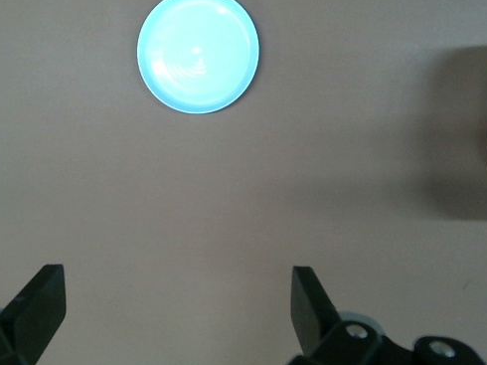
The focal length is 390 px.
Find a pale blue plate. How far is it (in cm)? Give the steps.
Location: (197, 44)
Edge pixels: (137, 51), (258, 51)
Size in pixels = 258 - 137 = 121 px
Actual size ≈ 18.5 cm
Depth = focal length * actual size / size in pixels = 390 * 18.5 / 121 = 59.6 cm
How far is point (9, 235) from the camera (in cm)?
67.8
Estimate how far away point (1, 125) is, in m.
0.654
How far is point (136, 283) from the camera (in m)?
0.659
